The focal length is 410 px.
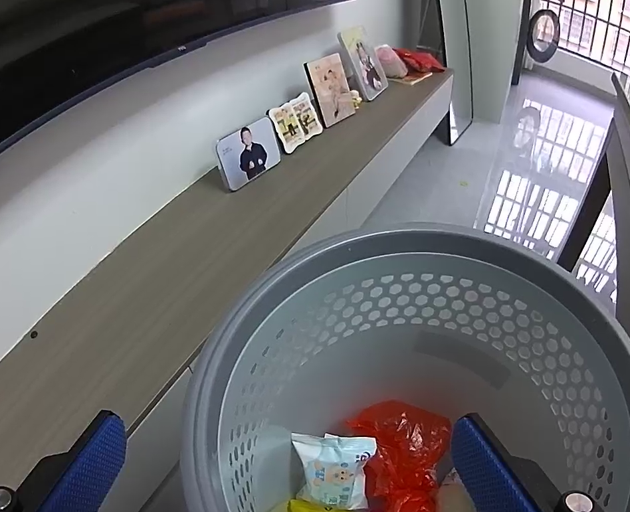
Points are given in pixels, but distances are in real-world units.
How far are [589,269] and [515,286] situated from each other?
124.0 centimetres

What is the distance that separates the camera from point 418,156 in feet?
5.716

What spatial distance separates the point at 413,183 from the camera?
1576 mm

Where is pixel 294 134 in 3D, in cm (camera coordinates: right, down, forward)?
(-4.9, -30.4, 98.9)

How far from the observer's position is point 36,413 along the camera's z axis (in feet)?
1.594

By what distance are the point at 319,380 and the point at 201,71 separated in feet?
2.422

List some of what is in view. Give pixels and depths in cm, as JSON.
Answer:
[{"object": "red plastic bag", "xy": [398, 454], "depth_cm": 32.2}, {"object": "wipes packet", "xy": [332, 471], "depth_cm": 31.3}, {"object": "grey basket", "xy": [422, 281], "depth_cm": 28.2}]

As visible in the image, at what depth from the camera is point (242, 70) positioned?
2.952ft

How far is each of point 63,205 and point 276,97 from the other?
64.3 centimetres

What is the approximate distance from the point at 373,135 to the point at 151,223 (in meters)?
0.616

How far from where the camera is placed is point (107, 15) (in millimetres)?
483

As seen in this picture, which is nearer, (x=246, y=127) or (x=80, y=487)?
(x=80, y=487)

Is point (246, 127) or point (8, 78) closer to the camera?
point (8, 78)

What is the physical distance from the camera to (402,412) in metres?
0.340

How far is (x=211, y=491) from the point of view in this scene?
0.148m

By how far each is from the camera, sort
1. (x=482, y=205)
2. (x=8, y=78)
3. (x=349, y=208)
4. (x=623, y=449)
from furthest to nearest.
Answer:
(x=482, y=205)
(x=349, y=208)
(x=8, y=78)
(x=623, y=449)

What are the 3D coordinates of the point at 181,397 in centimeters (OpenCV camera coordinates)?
(-19.9, 20.9, 56.0)

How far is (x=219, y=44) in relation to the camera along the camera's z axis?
2.638 ft
